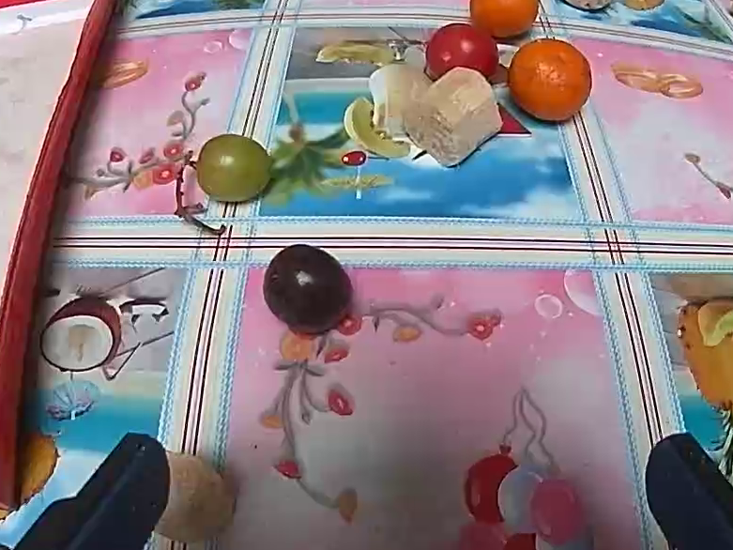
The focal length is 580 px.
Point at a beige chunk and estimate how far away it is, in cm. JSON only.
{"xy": [452, 117], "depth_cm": 20.7}
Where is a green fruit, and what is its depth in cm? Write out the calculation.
Pixel: (234, 169)
Opposite edges: (233, 133), (233, 202)
Apparent size = 202 - 133 = 69 px
Real size: about 2.5 cm
Distance = focal length * real size / apparent size = 580 * 2.5 / 69 = 21.0 cm
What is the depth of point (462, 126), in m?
0.211
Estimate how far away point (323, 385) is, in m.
0.170
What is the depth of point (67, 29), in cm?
27.0
